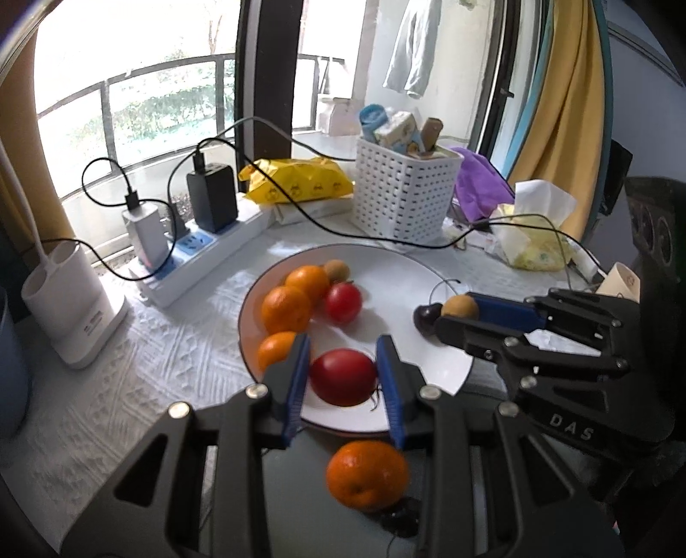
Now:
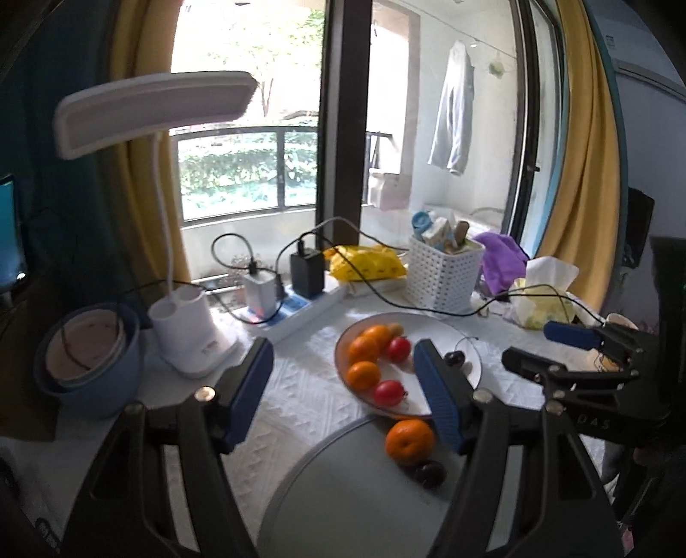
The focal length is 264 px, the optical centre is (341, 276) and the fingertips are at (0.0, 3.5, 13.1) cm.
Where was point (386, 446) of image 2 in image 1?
[329, 485]
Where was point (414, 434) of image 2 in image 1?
[368, 473]
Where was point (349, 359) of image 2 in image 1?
[263, 326]
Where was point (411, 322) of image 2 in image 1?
[361, 258]
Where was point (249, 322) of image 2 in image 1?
[134, 279]
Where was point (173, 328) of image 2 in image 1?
[48, 305]
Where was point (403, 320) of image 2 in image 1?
[349, 255]
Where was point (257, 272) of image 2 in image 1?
[138, 206]
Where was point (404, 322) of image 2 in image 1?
[351, 259]
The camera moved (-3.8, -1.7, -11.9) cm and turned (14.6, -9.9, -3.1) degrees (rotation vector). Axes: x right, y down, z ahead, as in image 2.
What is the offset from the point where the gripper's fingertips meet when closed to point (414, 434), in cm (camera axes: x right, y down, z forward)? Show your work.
In image 1: (368, 473)
Lens distortion: large, but it mostly cancels out here
Corrected for the turn = (368, 473) rotated by (-14.6, 9.9, 3.1) degrees = (414, 620)
Shift in y = 620 − 434 = 186 px
Pixels from centre = 620 − 276 = 344 px
Depth = (focal length × move down − pixels from centre × move ahead) / shift = (264 × (-1.7) − 344 × (-11.9)) / 186 = (-448.8 − (-4093.6)) / 186 = 3644.8 / 186 = 19.6 cm
Right of the camera ≈ 6.4 cm
Down from the camera ≈ 13.9 cm
From the fingertips = (right, down, depth) − fingertips = (6.4, 13.9, 19.6) − (0.0, 3.5, 13.1) = (6.4, 10.4, 6.5) cm
Would closing now pinch that exact spot? no
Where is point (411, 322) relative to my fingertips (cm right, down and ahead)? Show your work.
In image 1: (361, 258)
Lens distortion: small
Corrected for the turn = (361, 258) rotated by (-14.6, 9.9, 3.1) degrees = (408, 329)
Shift in y = 329 − 322 = 7 px, too small to triangulate
Estimated depth ≈ 36.3 cm
Right of the camera ≈ 10.0 cm
Down from the camera ≈ 6.5 cm
From the fingertips = (right, down, depth) − fingertips = (10.0, 6.5, 36.3) − (0.0, 3.5, 13.1) = (10.0, 3.0, 23.2) cm
Would closing now pinch that exact spot? no
